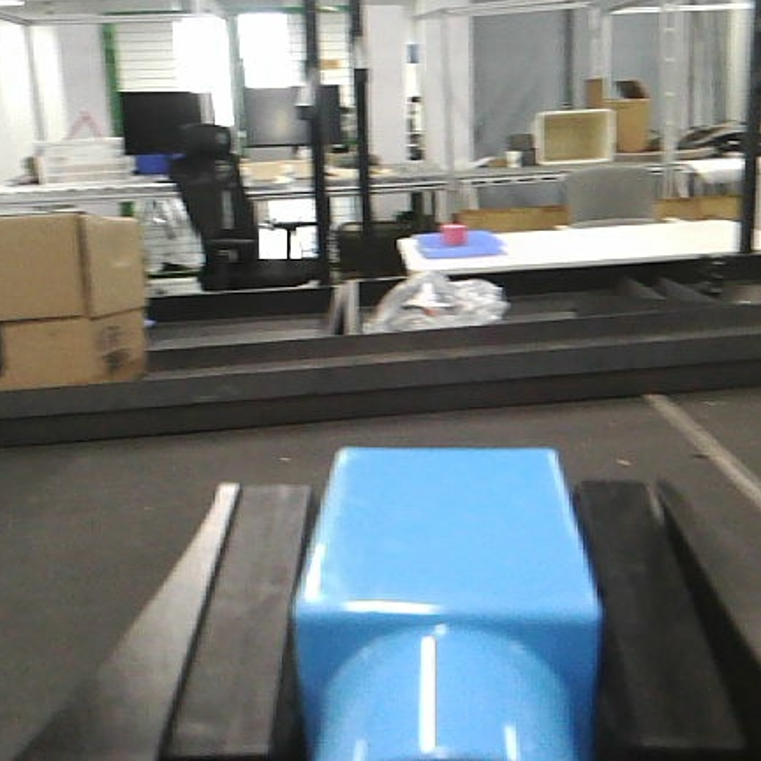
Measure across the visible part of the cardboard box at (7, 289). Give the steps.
Actual span ~ 21.3 cm
Endpoints: (4, 217), (13, 387)
Span in pixels = sqrt((13 - 4)**2 + (387 - 217)**2) = 170 px
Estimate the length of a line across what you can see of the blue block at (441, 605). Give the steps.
Actual span ~ 2.8 cm
Endpoints: (295, 605), (598, 605)
Span in pixels = 598 - 295 = 303 px
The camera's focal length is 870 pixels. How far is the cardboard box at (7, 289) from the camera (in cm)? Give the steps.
Distance = focal length * actual span / span in pixels = 870 * 21.3 / 170 = 109.0 cm
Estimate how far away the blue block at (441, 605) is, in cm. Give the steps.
Distance = focal length * actual span / span in pixels = 870 * 2.8 / 303 = 8.0 cm
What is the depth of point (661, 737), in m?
0.08
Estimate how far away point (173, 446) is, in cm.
107.9
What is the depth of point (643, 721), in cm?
7.7
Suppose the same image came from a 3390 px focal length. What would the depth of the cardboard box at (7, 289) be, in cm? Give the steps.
Distance = focal length * actual span / span in pixels = 3390 * 21.3 / 170 = 424.7 cm
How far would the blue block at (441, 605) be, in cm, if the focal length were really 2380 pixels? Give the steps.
Distance = focal length * actual span / span in pixels = 2380 * 2.8 / 303 = 22.0 cm
